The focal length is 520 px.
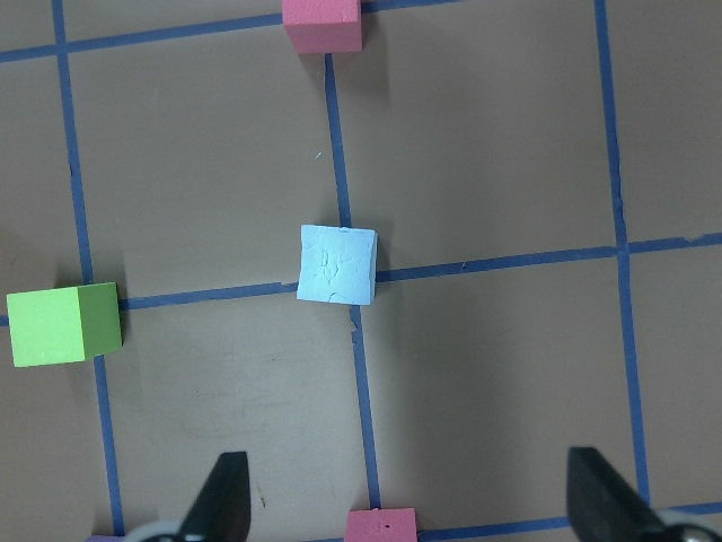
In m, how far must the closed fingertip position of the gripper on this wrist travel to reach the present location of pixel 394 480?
0.339

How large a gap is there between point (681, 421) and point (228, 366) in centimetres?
40.8

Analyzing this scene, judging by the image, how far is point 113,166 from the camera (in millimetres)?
474

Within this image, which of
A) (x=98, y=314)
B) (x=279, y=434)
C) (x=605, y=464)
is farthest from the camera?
(x=279, y=434)

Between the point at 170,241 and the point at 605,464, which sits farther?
the point at 170,241

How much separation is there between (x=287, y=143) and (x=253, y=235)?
87 mm

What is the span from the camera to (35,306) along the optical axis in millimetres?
421

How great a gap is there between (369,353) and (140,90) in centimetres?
31.4

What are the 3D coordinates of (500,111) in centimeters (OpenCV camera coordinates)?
(12.0, -14.2, 46.0)

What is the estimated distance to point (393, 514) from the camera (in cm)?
46.0

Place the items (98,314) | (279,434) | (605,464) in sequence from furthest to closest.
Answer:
(279,434), (98,314), (605,464)

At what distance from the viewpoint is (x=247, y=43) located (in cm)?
46.6

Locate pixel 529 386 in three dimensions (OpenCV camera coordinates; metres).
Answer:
(0.147, 0.101, 0.466)

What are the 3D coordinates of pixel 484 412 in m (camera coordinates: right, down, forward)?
(0.108, 0.125, 0.468)

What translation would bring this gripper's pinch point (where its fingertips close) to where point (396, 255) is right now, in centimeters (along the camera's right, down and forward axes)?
(1.7, -7.3, 30.7)

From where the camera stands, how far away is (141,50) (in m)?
0.470

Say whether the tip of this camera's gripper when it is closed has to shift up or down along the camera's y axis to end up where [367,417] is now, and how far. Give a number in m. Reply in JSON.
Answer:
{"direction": "down", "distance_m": 0.073}

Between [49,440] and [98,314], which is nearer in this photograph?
[98,314]

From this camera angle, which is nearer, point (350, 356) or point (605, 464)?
point (605, 464)

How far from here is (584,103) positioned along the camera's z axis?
1.498 ft

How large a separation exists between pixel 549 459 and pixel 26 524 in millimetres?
488

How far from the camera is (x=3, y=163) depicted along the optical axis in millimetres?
478

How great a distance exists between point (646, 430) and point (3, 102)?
2.138 feet

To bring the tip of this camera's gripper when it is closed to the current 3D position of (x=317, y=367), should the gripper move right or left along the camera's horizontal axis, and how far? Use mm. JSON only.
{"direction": "left", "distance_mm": 54}

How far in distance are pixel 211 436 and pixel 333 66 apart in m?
0.352

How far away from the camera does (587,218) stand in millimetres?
460

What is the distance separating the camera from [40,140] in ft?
1.562
